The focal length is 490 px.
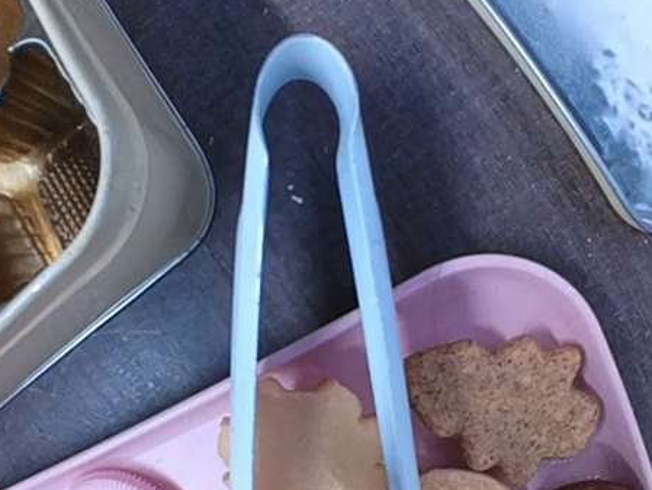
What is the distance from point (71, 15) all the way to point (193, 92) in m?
0.050

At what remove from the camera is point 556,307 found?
116 mm

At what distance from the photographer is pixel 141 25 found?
13.2 centimetres

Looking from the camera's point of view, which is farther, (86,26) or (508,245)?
(508,245)

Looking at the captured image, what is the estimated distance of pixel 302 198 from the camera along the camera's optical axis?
0.129 metres

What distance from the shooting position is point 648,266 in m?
0.123

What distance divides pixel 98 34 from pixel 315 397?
0.099 meters

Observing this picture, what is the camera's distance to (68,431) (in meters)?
0.132

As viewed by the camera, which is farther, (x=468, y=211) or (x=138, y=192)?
(x=468, y=211)

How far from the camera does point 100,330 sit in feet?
0.432

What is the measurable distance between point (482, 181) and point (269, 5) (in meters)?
0.078

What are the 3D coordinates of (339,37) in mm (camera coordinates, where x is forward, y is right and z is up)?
(129, 3, 58)

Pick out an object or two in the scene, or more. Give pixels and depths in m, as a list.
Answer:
- cookies [315,452]: 0.113 m

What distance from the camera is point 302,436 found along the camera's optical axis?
0.113 metres

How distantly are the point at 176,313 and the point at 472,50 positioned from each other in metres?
0.110

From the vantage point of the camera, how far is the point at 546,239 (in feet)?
0.411

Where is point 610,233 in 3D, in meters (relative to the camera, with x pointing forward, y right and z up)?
(0.124, 0.080, 0.004)
